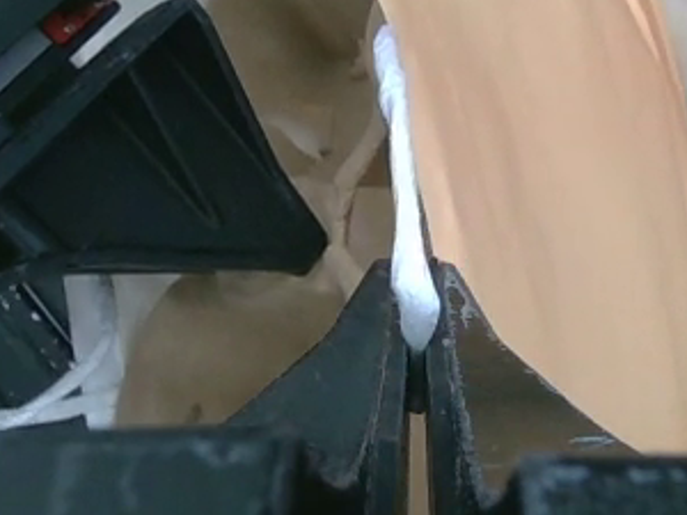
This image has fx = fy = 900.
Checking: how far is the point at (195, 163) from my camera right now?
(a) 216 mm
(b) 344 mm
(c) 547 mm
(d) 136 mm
(a) 216 mm
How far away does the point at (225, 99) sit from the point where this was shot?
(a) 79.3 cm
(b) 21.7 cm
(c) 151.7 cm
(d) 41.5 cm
(b) 21.7 cm
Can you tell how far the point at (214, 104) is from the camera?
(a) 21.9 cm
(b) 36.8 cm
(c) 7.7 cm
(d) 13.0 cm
(a) 21.9 cm
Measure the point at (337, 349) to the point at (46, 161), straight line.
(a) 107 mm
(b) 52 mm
(a) 107 mm
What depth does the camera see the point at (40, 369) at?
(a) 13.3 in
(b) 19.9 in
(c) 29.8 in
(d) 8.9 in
(b) 19.9 in
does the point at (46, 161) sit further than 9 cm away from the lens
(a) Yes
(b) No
(a) Yes
